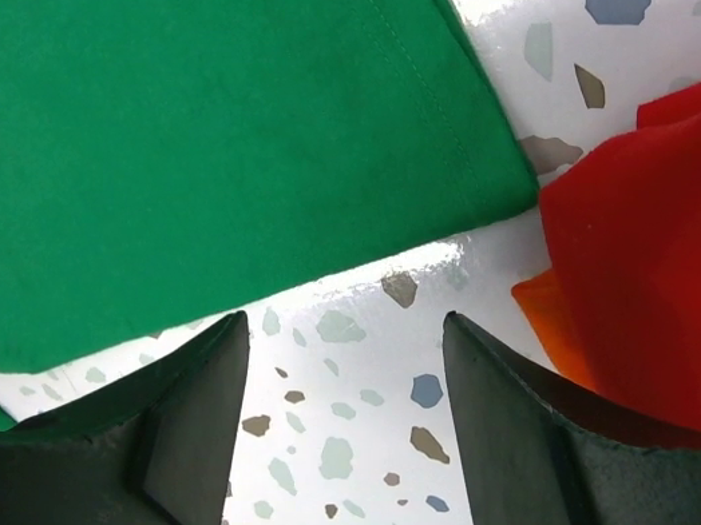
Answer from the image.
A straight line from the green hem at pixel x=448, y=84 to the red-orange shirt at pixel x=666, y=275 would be 8 centimetres long.
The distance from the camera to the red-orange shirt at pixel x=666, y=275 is 10 centimetres.
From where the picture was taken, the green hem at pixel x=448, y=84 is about 15 centimetres away.
